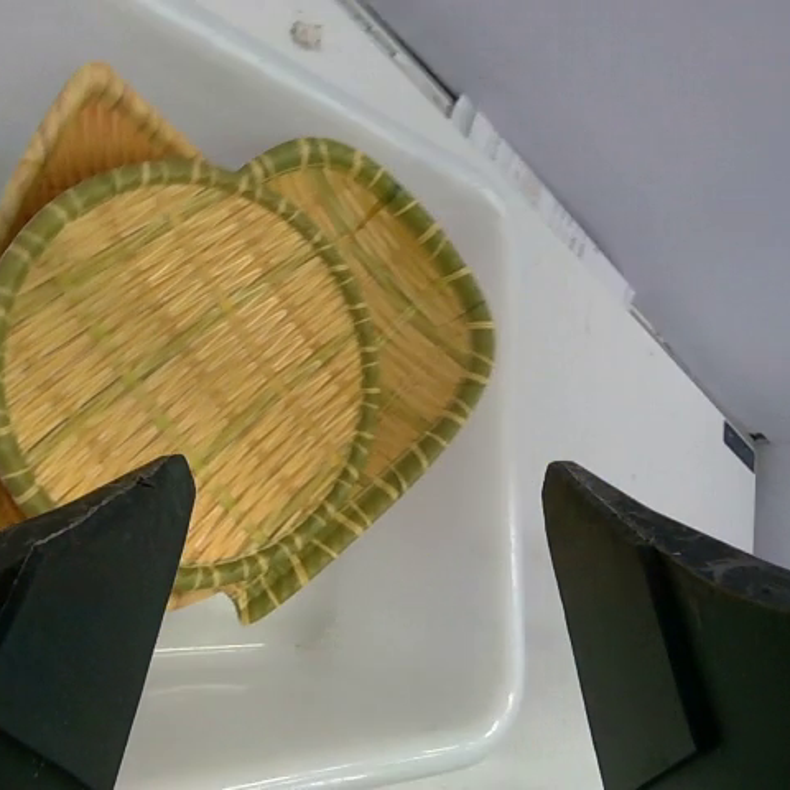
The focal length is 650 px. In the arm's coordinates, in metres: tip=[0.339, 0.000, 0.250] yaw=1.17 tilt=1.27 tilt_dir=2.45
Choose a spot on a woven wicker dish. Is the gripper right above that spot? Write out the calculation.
Woven wicker dish: at (167, 311)
Where the gripper would land: (60, 526)
Error right in the image ≈ 0.004 m
Error up in the image ≈ 0.083 m
Image right, in the arm's axes = (cos(yaw), sin(yaw)) = (cos(1.17), sin(1.17)) = (0.390, 0.921)
Image up, in the arm's axes = (-sin(yaw), cos(yaw)) = (-0.921, 0.390)
Move = error right · image right + error up · image up = 0.004 · (0.390, 0.921) + 0.083 · (-0.921, 0.390) = (-0.075, 0.036) m
Goal = tip + move = (0.339, 0.000) + (-0.075, 0.036) = (0.264, 0.036) m
Distance to move = √((-0.075)² + 0.036²) = 0.083 m
Lined up (within 0.02 m)? 0.083 ≥ 0.02, so no
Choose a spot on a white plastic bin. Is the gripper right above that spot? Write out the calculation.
White plastic bin: at (379, 678)
Where the gripper would land: (60, 526)
Error right in the image ≈ 0.153 m
Error up in the image ≈ -0.075 m
Image right, in the arm's axes = (cos(yaw), sin(yaw)) = (cos(1.17), sin(1.17)) = (0.390, 0.921)
Image up, in the arm's axes = (-sin(yaw), cos(yaw)) = (-0.921, 0.390)
Move = error right · image right + error up · image up = 0.153 · (0.390, 0.921) + (-0.075) · (-0.921, 0.390) = (0.129, 0.112) m
Goal = tip + move = (0.339, 0.000) + (0.129, 0.112) = (0.468, 0.112) m
Distance to move = √(0.129² + 0.112²) = 0.171 m
Lined up (within 0.02 m)? 0.171 ≥ 0.02, so no
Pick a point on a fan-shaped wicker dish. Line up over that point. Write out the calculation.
Fan-shaped wicker dish: at (435, 333)
Where the gripper would land: (60, 526)
Error right in the image ≈ 0.145 m
Error up in the image ≈ 0.105 m
Image right, in the arm's axes = (cos(yaw), sin(yaw)) = (cos(1.17), sin(1.17)) = (0.390, 0.921)
Image up, in the arm's axes = (-sin(yaw), cos(yaw)) = (-0.921, 0.390)
Move = error right · image right + error up · image up = 0.145 · (0.390, 0.921) + 0.105 · (-0.921, 0.390) = (-0.040, 0.174) m
Goal = tip + move = (0.339, 0.000) + (-0.040, 0.174) = (0.299, 0.174) m
Distance to move = √((-0.040)² + 0.174²) = 0.179 m
Lined up before moving (within 0.02 m)? 0.179 ≥ 0.02, so no
